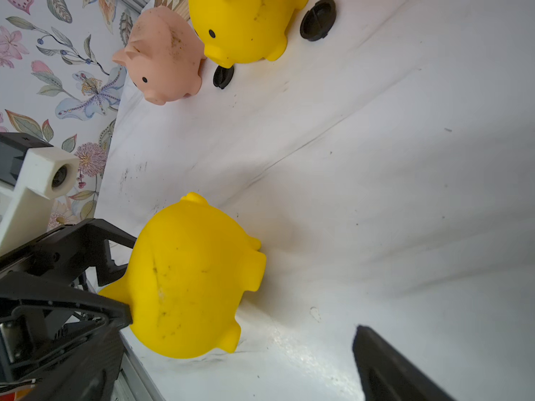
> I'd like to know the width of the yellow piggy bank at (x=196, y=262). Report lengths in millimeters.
The yellow piggy bank at (x=196, y=262) has a width of 84 mm.
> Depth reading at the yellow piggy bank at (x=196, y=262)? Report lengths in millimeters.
Relative to the camera, the yellow piggy bank at (x=196, y=262) sits at a depth of 153 mm.
